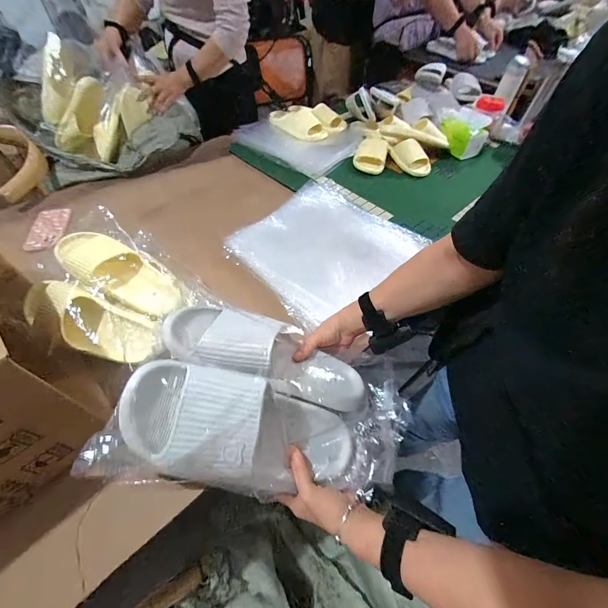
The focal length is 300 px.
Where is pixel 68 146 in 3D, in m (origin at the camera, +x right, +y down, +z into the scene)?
(-0.841, -0.565, 1.074)

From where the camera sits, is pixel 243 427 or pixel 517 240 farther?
pixel 517 240

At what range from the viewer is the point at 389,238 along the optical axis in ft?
2.369

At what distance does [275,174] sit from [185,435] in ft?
2.996

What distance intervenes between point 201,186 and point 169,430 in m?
0.932

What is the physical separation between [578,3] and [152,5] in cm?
235.6

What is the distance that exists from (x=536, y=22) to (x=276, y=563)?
2.796 meters

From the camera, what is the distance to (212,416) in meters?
0.310

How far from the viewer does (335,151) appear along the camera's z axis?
103.6 centimetres

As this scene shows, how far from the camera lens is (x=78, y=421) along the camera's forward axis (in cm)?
41.3

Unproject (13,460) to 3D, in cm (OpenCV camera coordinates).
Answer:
(-36.8, 19.8, 37.9)

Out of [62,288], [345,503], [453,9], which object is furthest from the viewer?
[453,9]

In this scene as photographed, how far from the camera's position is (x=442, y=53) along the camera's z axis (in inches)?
52.93

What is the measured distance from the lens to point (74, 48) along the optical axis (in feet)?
3.079

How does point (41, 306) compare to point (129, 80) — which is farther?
point (129, 80)

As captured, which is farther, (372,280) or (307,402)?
(372,280)

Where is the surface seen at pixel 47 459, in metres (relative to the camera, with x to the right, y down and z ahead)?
(-0.354, 0.214, 0.415)

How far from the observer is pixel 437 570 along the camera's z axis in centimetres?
25.8

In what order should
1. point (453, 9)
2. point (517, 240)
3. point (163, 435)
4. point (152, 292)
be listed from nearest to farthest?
1. point (163, 435)
2. point (517, 240)
3. point (152, 292)
4. point (453, 9)

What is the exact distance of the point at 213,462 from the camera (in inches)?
12.22

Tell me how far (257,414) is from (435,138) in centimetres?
109.4

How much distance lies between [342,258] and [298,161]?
521mm

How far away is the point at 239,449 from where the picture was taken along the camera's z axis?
0.310 metres
